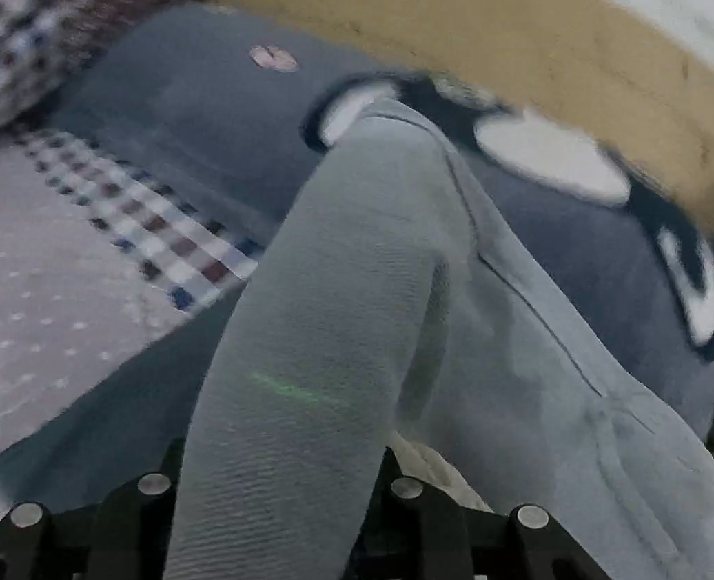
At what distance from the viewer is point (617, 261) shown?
0.28 metres

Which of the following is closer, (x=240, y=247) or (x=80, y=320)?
(x=80, y=320)

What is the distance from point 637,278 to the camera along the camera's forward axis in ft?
0.92

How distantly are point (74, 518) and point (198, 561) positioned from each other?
31 mm

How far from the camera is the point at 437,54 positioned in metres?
0.55

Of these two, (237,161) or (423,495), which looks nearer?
(423,495)

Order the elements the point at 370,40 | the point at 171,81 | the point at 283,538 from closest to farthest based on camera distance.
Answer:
the point at 283,538 → the point at 171,81 → the point at 370,40

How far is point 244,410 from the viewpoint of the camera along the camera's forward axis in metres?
0.07

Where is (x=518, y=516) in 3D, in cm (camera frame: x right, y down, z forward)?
(3.4, 4.4, 7.2)

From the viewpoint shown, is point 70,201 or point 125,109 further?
point 125,109

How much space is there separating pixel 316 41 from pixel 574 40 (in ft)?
1.18

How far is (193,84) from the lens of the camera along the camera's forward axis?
469 millimetres

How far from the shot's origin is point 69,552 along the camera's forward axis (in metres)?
0.06

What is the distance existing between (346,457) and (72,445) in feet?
0.70

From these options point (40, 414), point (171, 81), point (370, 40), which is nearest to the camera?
point (40, 414)

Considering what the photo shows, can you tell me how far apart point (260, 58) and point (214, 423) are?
52.0 cm

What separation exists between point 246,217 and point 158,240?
9.7 centimetres

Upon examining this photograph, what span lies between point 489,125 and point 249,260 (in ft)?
0.92

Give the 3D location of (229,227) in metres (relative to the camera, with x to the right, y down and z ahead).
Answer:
(-0.135, -0.067, 0.434)

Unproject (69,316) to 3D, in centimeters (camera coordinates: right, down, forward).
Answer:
(-24.6, 2.3, 30.5)

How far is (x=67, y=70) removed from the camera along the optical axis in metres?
0.48

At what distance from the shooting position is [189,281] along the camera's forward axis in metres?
0.38

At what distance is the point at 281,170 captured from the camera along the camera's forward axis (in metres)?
0.40
